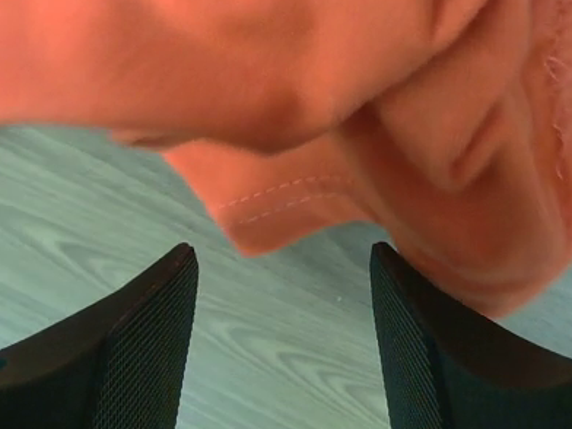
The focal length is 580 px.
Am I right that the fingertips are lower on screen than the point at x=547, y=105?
yes

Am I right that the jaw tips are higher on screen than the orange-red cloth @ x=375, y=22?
no

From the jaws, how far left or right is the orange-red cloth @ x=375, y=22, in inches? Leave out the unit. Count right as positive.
0.6

